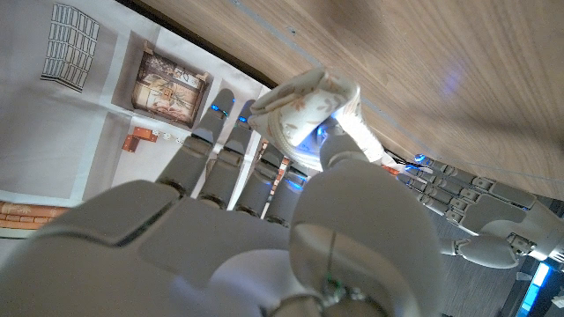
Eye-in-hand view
Calculate the distance from the surface at (x=145, y=128) to the surface at (x=463, y=102). No need to be exact.

60 cm.

Between the surface at (x=376, y=108) and the surface at (x=404, y=30), which is at greater depth?

The surface at (x=376, y=108).

Camera-to-surface at (x=107, y=31) range? No need to be exact.

38 cm.

When you look at this picture and think about how far things are from the camera, which would you say is nearer, the surface at (x=139, y=76) or the surface at (x=463, y=102)?

The surface at (x=463, y=102).

Checking: how far is the surface at (x=155, y=136) from my camera right now? No need to be exact.

46 cm.

distance from camera to the surface at (x=145, y=128)? No need to be exact.

45 cm.

